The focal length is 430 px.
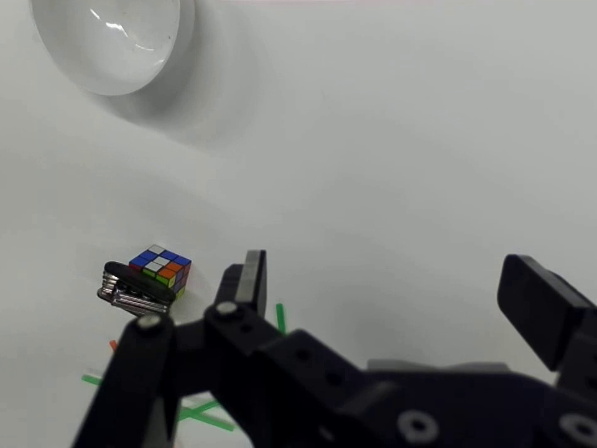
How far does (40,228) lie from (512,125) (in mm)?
585

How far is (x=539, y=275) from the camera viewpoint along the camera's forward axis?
139 millimetres

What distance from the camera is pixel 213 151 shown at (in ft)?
1.553

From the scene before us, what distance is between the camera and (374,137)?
1.401 feet

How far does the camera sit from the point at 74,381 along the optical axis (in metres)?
0.664

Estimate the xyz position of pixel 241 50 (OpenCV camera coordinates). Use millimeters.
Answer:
(-57, -176, 428)

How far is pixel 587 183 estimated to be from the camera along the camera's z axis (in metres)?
0.397

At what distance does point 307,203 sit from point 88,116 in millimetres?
280

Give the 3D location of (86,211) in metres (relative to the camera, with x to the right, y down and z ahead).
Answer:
(-0.275, -0.017, 0.545)

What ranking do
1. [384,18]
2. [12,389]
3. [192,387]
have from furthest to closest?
[12,389] > [384,18] > [192,387]

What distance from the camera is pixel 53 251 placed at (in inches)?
22.95

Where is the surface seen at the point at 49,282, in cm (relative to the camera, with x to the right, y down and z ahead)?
(-35.9, 8.5, 60.6)

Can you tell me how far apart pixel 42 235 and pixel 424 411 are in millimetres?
627

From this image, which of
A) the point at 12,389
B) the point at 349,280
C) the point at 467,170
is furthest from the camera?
the point at 12,389

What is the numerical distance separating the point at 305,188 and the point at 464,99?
0.178 meters

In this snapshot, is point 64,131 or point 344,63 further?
point 64,131

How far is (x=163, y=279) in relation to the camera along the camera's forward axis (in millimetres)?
482

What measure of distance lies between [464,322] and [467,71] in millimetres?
262

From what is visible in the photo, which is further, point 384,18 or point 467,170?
point 467,170

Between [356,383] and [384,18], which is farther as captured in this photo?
[384,18]

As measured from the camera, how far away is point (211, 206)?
49.7 cm

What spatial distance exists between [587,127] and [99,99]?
19.68 inches

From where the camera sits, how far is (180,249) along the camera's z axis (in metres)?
0.529
